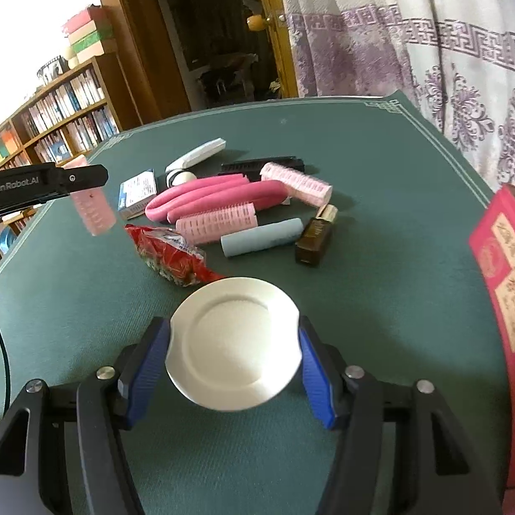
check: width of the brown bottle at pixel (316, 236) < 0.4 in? No
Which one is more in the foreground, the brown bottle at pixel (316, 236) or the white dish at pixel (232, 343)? The white dish is nearer.
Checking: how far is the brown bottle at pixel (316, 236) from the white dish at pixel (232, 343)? My estimate is 0.117 m.
